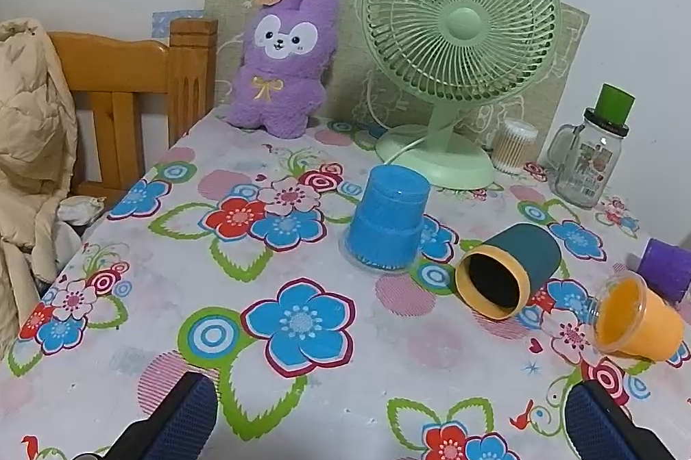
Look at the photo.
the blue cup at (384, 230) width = 6 centimeters
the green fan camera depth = 37 centimeters
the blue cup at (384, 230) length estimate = 9 centimeters
